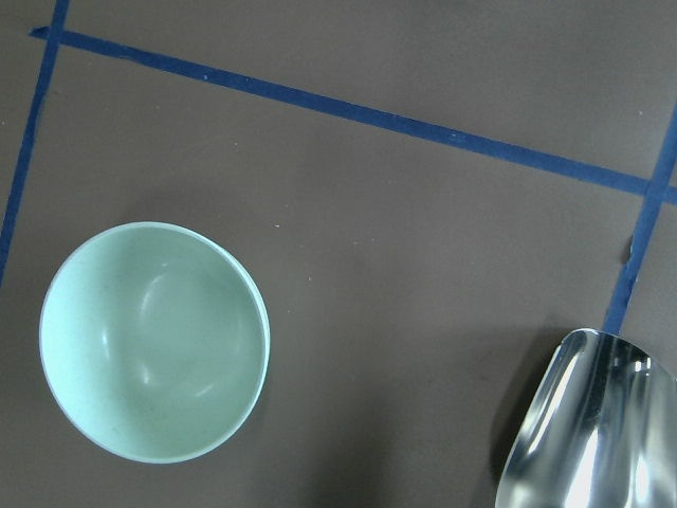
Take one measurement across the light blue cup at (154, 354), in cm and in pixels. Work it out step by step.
Actual size ~ 13.7 cm
Opposite edges: (154, 222), (154, 461)
Size in the image = 461 - 222 = 239 px
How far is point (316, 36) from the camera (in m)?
0.310
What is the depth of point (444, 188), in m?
0.304
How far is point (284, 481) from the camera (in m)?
0.325
